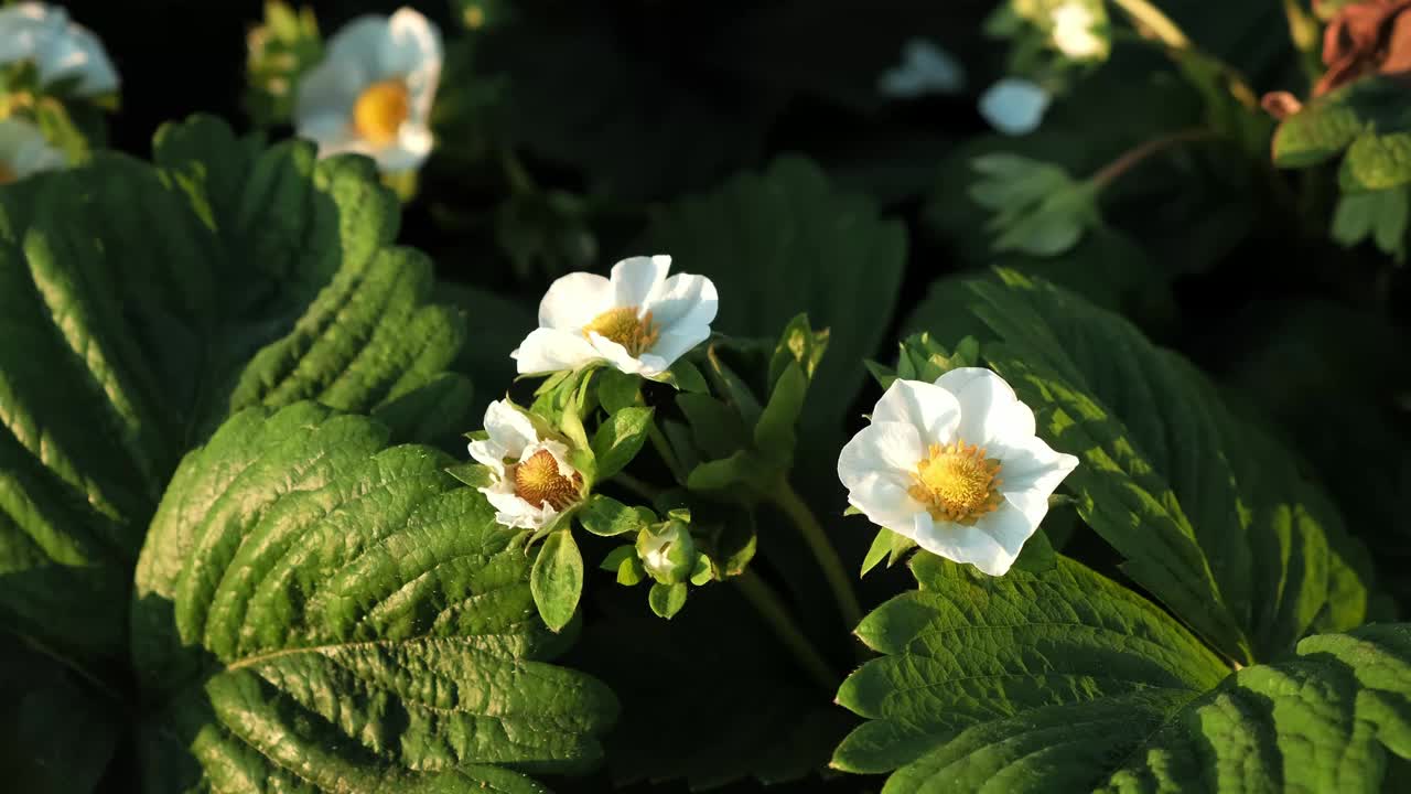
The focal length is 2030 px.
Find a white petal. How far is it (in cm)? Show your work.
Position in the image: (963, 544)
Opposite edges: (913, 527), (1013, 559)
Apparent span = sqrt((1013 - 913)**2 + (559 - 527)**2) = 105 px
Actual span ~ 1.3 cm
Distance from the camera = focal length * actual span / apparent span = 2030 * 1.3 / 105 = 25.1 cm
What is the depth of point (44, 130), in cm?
35.0
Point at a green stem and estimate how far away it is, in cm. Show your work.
Position in the image: (820, 551)
Opposite edges: (781, 482), (861, 622)
Apparent span = sqrt((861 - 781)**2 + (622 - 482)**2) = 161 px
Actual span ~ 2.2 cm
Distance from the camera = focal length * actual span / apparent span = 2030 * 2.2 / 161 = 27.7 cm
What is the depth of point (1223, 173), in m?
0.38
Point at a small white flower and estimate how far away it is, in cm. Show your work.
Position in the image: (954, 467)
Opposite edges: (855, 436), (1047, 501)
Apparent span = sqrt((1047 - 855)**2 + (501 - 436)**2) = 203 px
Actual span ~ 2.5 cm
Distance from the camera = focal length * actual span / apparent span = 2030 * 2.5 / 203 = 25.0 cm
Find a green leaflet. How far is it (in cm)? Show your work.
Position in the image: (344, 623)
Opposite edges: (150, 534), (599, 747)
Apparent span = sqrt((599 - 150)**2 + (747 - 534)**2) = 497 px
Actual span ~ 6.6 cm
Distance from the camera = focal length * actual span / apparent span = 2030 * 6.6 / 497 = 27.0 cm
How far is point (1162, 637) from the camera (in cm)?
26.6
